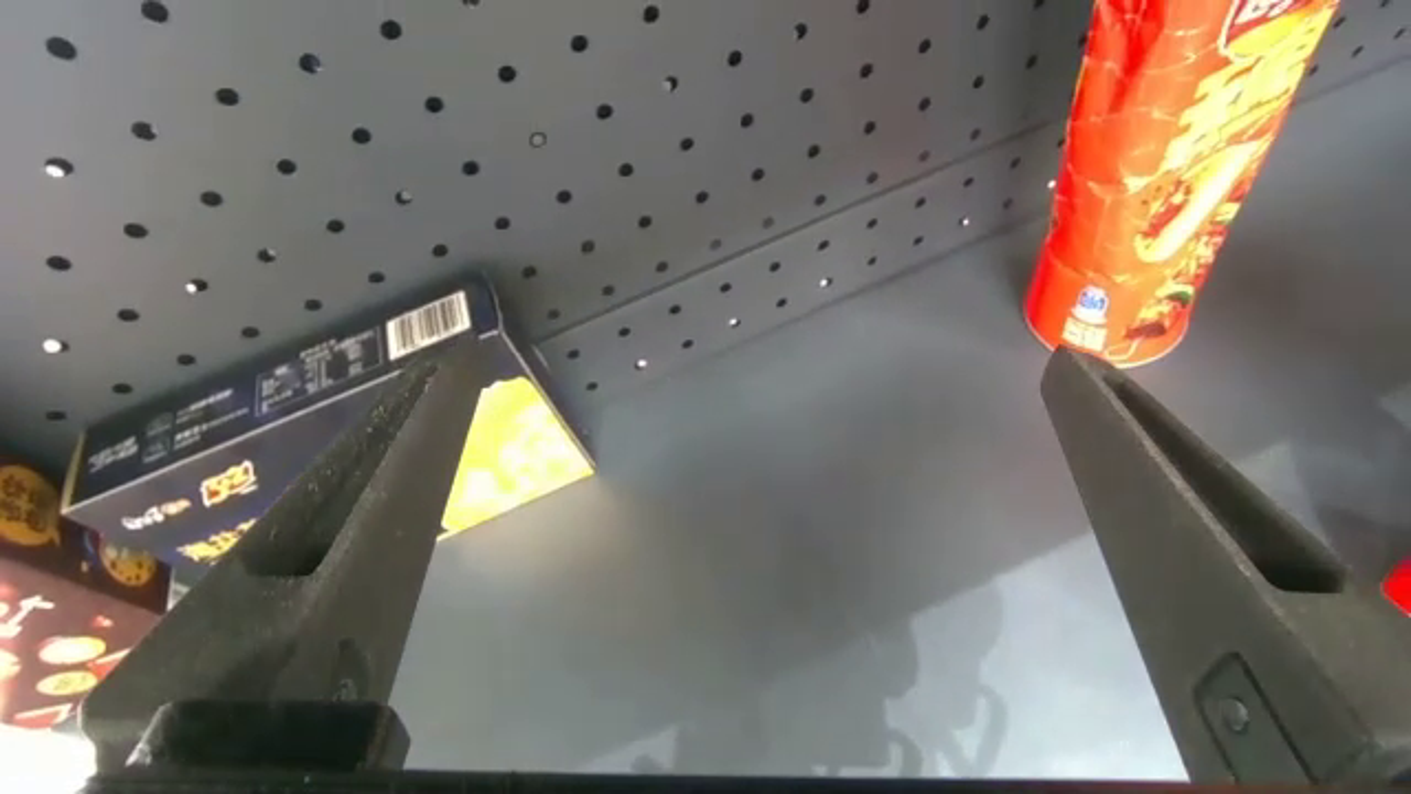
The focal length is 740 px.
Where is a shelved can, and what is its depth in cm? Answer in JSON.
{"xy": [1193, 62], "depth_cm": 20.1}
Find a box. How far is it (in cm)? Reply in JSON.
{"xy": [184, 466], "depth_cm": 24.5}
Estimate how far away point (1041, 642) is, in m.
0.257
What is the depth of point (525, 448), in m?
0.304
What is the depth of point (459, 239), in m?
0.266
